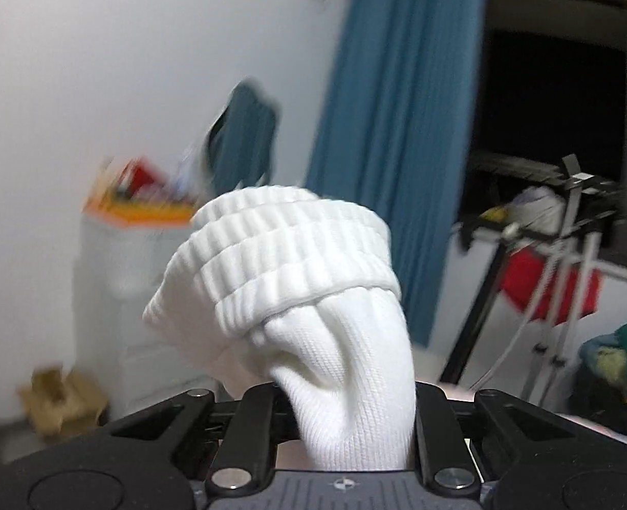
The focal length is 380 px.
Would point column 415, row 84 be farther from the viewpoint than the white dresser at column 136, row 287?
yes
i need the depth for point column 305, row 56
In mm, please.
Approximately 2000 mm.
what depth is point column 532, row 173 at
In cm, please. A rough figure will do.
Close to 181 cm.
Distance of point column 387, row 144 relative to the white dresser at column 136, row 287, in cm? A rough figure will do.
Straight line: 153 cm.
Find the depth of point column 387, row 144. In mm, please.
2049 mm.
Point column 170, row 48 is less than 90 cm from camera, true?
no
